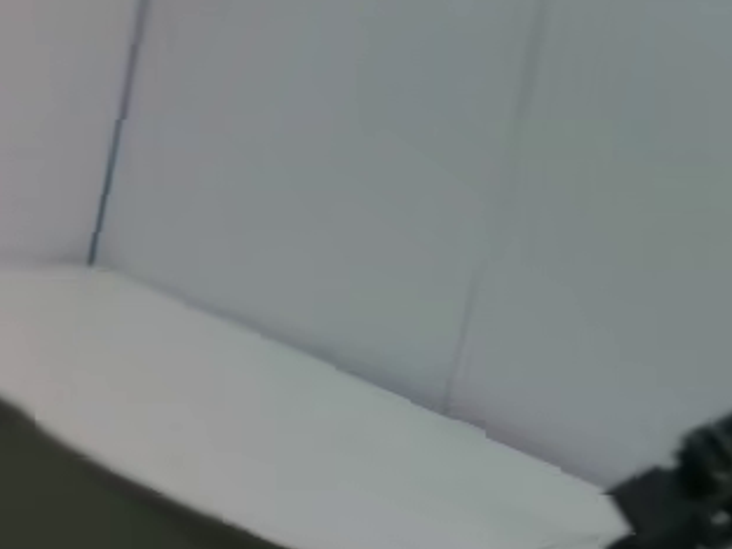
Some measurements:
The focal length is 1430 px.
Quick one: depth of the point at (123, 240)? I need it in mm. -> That's 1268 mm.
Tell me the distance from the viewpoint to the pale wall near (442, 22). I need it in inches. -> Estimated at 42.2 in.
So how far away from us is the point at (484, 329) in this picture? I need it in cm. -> 106.1 cm from the camera.
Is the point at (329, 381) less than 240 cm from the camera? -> yes
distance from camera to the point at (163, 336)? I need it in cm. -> It's roughly 110.6 cm from the lens.
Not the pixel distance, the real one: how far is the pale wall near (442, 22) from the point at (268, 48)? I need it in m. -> They're about 0.167 m apart.
